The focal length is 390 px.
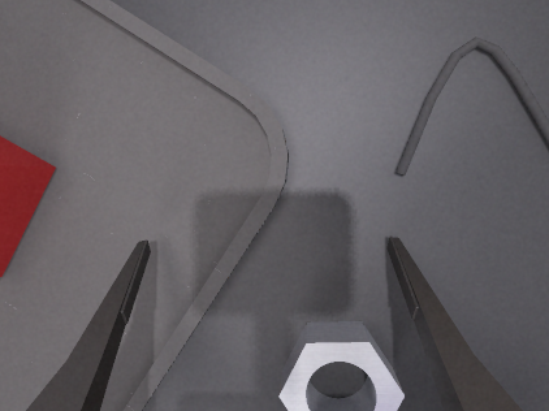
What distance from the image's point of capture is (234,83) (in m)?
0.148

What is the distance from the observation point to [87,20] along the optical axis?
0.520 ft

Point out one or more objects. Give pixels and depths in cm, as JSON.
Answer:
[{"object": "tray", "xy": [100, 195], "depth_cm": 16.4}]

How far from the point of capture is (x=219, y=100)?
0.156 metres

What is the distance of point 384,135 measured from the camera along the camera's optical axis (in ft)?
0.507

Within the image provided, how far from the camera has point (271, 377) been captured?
0.545 ft

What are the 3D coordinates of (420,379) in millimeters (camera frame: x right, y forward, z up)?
(58, 161, -69)

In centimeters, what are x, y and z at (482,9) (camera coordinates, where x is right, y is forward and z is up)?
(8.0, 14.8, 7.6)

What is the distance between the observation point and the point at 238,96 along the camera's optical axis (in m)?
0.148

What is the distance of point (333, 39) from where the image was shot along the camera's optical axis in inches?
6.04

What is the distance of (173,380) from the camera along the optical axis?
17.0 cm

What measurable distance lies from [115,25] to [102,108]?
35 millimetres
